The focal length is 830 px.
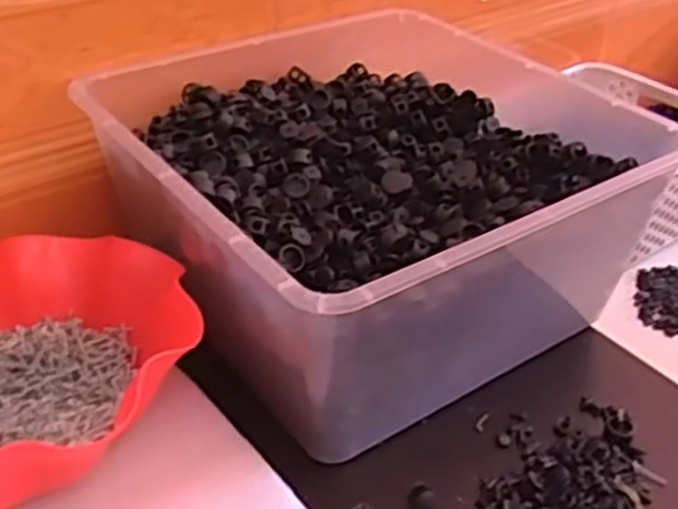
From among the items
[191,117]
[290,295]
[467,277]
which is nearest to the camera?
[290,295]

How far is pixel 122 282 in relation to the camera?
0.520 meters

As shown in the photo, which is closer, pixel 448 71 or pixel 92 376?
pixel 92 376

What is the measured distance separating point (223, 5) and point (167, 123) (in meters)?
0.108

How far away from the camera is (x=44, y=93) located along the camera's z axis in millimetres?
563

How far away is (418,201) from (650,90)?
1.559ft

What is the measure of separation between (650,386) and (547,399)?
72 millimetres

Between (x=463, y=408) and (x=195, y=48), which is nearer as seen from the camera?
(x=463, y=408)

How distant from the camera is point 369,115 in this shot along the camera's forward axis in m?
0.623

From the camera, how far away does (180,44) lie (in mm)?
604

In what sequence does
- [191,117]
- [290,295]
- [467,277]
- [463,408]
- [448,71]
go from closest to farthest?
[290,295] → [467,277] → [463,408] → [191,117] → [448,71]

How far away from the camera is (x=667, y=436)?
49.5 centimetres

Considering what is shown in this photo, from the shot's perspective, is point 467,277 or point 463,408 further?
point 463,408

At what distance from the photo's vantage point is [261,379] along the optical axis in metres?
0.489

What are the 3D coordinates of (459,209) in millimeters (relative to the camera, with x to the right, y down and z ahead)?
(81, -30, 558)

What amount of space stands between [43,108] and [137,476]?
26.6 centimetres

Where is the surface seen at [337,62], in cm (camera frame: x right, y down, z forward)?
(-0.2, -16.2, 70.1)

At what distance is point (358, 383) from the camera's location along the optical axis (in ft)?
1.401

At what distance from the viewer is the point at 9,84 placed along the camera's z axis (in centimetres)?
54.5

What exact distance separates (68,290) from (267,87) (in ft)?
0.685

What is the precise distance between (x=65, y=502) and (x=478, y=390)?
0.251 meters

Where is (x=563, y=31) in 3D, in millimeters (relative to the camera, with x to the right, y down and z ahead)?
(266, -265, 983)

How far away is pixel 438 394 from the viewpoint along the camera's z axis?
1.658 feet
